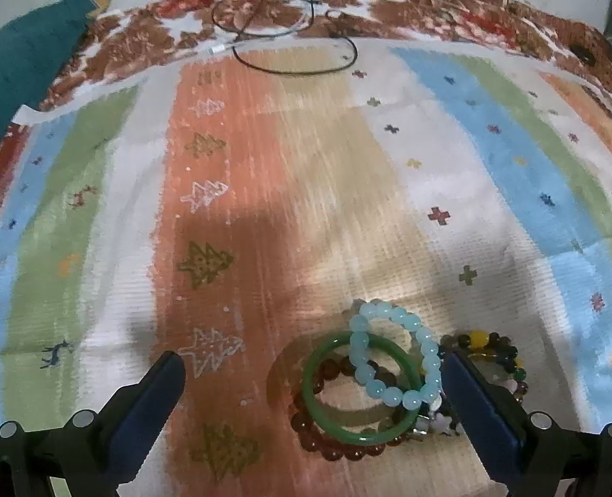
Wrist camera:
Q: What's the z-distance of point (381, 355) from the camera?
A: 18.7cm
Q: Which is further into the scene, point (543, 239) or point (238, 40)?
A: Point (238, 40)
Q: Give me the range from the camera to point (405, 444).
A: 15.7cm
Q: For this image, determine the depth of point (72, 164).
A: 29.6cm
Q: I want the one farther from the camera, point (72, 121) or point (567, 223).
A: Point (72, 121)
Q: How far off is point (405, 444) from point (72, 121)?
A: 55.4cm
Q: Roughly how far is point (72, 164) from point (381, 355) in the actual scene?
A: 39.1cm
